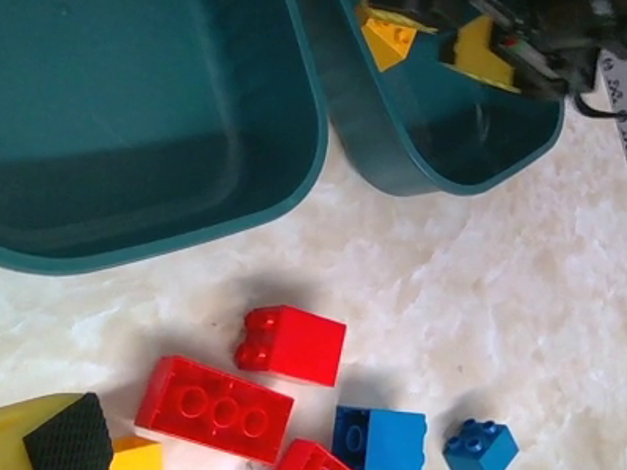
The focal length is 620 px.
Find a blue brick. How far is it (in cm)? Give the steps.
Position in the image: (481, 450)
Edge pixels: (457, 434), (505, 469)
Span in the image = sqrt((505 - 457)^2 + (469 - 434)^2) = 59 px
Actual span: about 3.6 cm
Depth = focal length * actual span / span in the image = 620 * 3.6 / 59 = 37.8 cm
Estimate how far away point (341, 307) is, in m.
0.355
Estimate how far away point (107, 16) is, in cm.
29.6
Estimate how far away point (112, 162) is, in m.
0.285
